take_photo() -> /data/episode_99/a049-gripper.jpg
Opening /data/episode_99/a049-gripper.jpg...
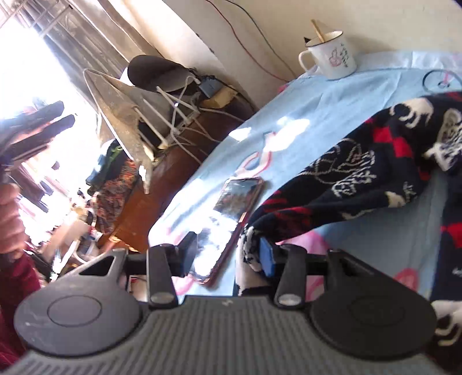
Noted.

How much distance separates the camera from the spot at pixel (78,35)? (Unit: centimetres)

Estimated at 104.9 centimetres.

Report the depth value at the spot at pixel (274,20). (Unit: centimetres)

Somewhere near 34.8 centimetres.

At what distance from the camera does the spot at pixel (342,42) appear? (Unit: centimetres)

About 27.1 centimetres from the camera.

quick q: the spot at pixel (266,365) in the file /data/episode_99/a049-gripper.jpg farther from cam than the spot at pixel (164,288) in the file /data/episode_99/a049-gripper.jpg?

Nope

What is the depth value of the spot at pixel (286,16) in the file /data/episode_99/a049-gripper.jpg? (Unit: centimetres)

31.7 centimetres or so.

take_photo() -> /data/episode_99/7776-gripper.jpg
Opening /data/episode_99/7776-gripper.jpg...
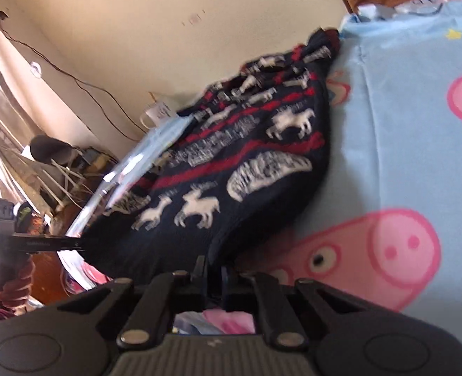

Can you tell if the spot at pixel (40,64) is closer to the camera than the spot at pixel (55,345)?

Nope

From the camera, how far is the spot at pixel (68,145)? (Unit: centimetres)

Estimated at 88.9 centimetres.

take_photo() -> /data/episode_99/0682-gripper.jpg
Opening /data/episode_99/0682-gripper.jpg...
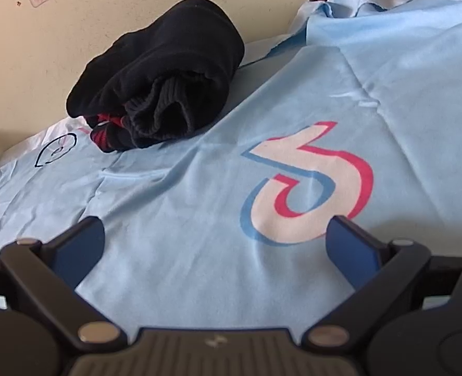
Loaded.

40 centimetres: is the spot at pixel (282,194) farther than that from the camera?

Nope

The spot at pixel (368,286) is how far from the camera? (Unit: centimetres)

The spot at pixel (368,286) sits about 7.6 centimetres away.

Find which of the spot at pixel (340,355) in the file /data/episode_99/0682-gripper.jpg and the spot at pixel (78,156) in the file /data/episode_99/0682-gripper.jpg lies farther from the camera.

The spot at pixel (78,156) in the file /data/episode_99/0682-gripper.jpg is the more distant one.

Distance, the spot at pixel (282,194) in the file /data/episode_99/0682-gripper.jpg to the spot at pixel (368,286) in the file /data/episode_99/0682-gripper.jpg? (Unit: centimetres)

Around 10.9 centimetres.

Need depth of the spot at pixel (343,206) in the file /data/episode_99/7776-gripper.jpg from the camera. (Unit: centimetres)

16.0 centimetres.

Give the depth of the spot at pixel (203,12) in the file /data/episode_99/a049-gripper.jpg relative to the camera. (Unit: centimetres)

That's 43.9 centimetres.

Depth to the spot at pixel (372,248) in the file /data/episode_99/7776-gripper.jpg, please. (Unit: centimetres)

12.5 centimetres.

